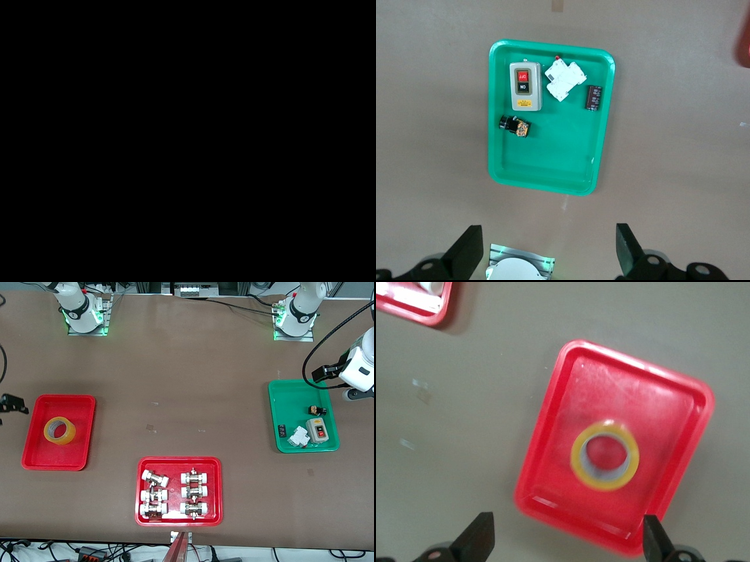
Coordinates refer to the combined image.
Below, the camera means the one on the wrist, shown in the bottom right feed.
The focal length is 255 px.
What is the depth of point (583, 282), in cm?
42.1
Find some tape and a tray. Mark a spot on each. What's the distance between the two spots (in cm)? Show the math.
Tape: at (580, 462), depth ≈ 45.6 cm
Tray: at (573, 395), depth ≈ 45.3 cm
Difference across the image ≈ 12.1 cm
Depth difference = 45.6 - 45.3 = 0.3 cm
Distance = sqrt(difference across the image^2 + depth difference^2) = sqrt(12.1^2 + 0.3^2) = 12.1 cm
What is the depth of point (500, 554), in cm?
53.3
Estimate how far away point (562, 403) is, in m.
0.459
